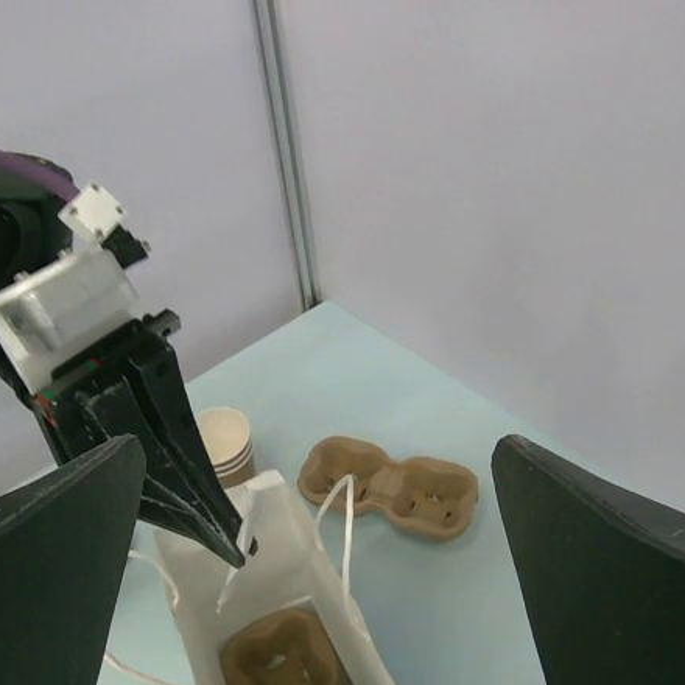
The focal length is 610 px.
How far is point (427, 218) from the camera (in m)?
0.785
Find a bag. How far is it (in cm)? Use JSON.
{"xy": [291, 572], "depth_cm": 59.0}
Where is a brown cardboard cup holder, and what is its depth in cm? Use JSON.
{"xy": [427, 497], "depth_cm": 76.2}
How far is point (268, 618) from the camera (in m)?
0.633
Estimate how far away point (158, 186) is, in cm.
84.1
